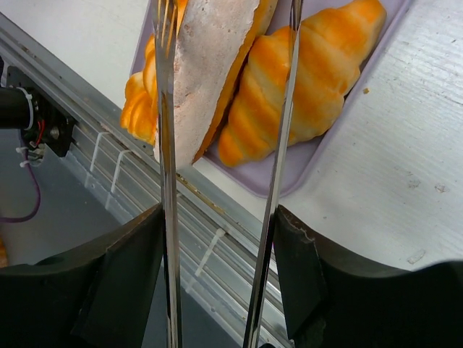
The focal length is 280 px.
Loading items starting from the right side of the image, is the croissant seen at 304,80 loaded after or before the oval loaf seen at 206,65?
before
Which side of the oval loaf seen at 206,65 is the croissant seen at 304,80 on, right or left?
right
